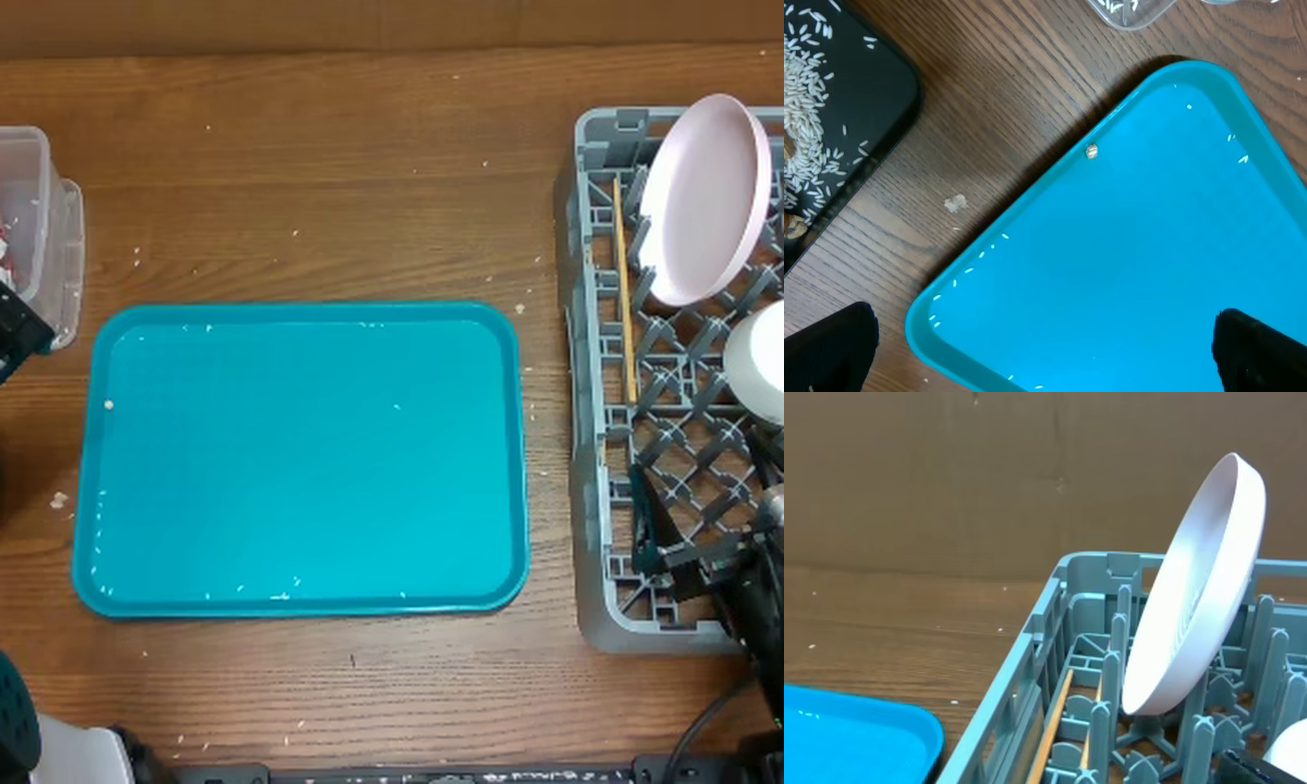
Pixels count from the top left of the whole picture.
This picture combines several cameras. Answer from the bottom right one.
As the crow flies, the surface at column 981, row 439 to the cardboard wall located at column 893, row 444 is 127 millimeters.
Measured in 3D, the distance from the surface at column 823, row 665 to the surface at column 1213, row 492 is 396 millimeters.
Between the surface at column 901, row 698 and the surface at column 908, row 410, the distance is 380 millimeters.
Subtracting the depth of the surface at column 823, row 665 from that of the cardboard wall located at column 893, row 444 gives 153 millimeters.
